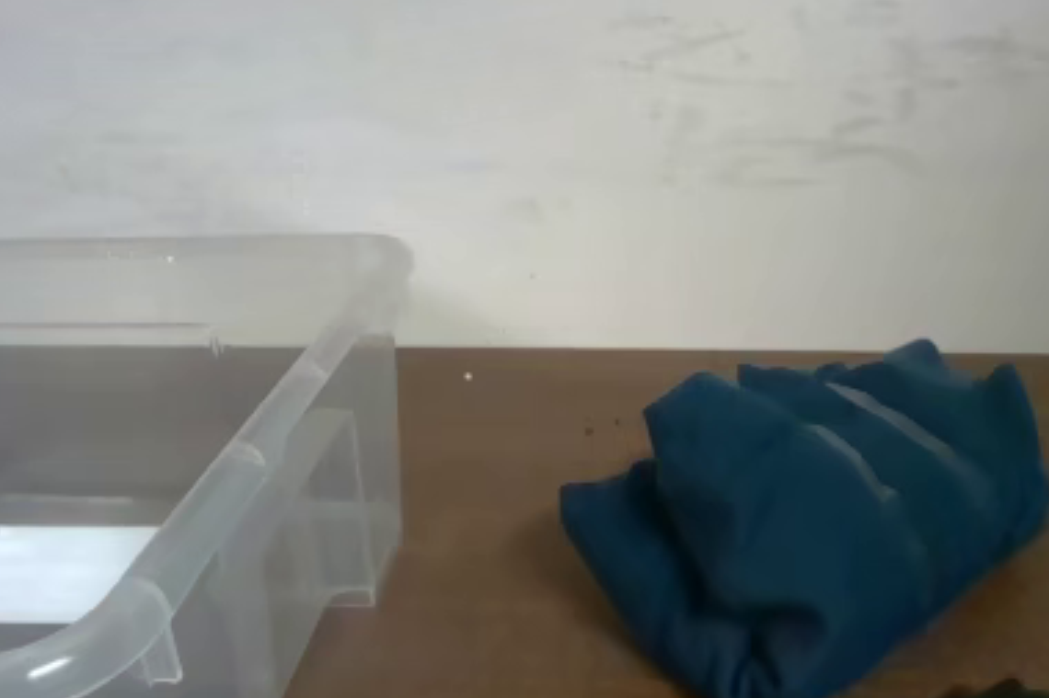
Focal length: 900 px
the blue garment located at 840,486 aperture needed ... 11.6 cm
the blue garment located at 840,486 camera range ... 30.5 cm
